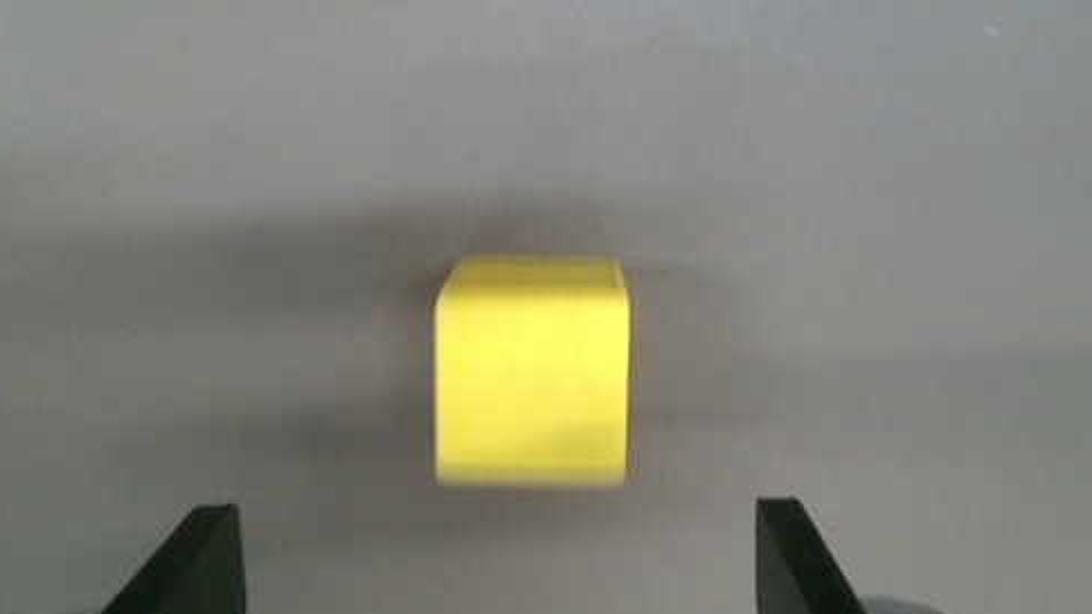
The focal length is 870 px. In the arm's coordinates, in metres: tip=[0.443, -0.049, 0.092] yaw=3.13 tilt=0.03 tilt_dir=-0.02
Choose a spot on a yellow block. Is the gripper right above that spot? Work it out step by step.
Yellow block: pixel (534, 331)
Spot straight below the gripper: (512, 446)
Offset right in the picture ~ 0.005 m
Offset up in the picture ~ 0.027 m
Picture right, in the arm's axes = (cos(yaw), sin(yaw)) = (cos(3.13), sin(3.13)) = (-1.000, 0.012)
Picture up, in the arm's axes = (-sin(yaw), cos(yaw)) = (-0.012, -1.000)
Move = offset right * picture right + offset up * picture up = 0.005 * (-1.000, 0.012) + 0.027 * (-0.012, -1.000) = (-0.005, -0.027) m
Goal = tip + move = (0.443, -0.049) + (-0.005, -0.027) = (0.438, -0.076) m
Length of the move = sqrt((-0.005)**2 + (-0.027)**2) = 0.027 m
Lined up (within 0.02 m)? 0.027 >= 0.02, so no
